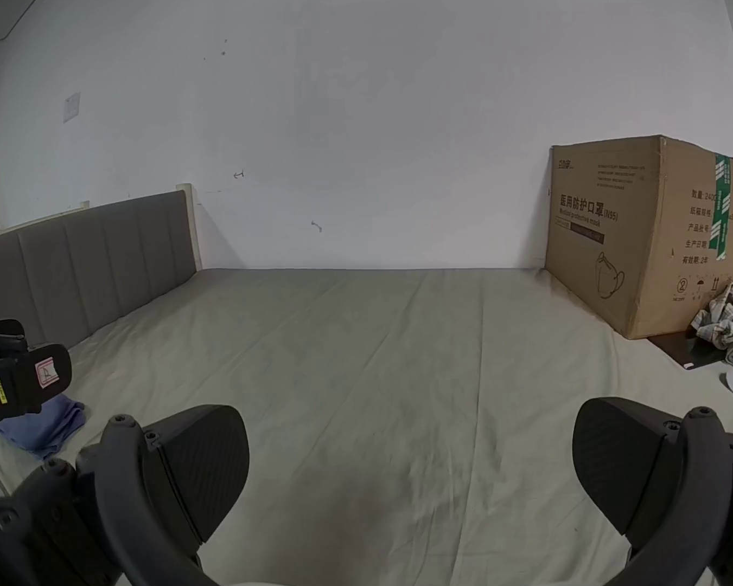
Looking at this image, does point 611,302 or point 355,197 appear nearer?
point 611,302

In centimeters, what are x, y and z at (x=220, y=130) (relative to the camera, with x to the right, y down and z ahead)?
(-64.2, -65.0, 109.8)

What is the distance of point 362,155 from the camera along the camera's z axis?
41.74 inches

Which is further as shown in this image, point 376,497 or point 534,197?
point 534,197

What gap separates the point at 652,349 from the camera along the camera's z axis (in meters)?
0.50

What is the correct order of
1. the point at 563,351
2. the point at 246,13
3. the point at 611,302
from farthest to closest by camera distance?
the point at 246,13
the point at 611,302
the point at 563,351

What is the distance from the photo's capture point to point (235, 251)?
1292 mm

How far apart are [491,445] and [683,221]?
66.0 centimetres

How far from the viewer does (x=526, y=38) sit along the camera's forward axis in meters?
0.76

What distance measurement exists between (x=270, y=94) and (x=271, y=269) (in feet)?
2.31

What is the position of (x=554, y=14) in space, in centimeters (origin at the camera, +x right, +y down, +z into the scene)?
(68.5, -106.3, 68.5)

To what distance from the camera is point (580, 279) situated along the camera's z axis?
0.81 metres

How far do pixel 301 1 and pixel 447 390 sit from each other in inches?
55.64

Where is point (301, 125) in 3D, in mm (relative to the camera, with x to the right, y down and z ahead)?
(-266, -624, 1048)

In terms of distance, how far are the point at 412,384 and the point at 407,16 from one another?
120.6cm

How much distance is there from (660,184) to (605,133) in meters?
0.66

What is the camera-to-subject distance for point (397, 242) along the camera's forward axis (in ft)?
3.83

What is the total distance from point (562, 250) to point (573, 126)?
0.50 metres

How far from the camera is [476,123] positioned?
94.5cm

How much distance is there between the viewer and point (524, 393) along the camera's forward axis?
480mm

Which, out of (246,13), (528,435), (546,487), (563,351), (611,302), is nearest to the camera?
(546,487)

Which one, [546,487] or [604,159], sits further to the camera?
[604,159]

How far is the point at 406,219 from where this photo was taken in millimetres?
1129
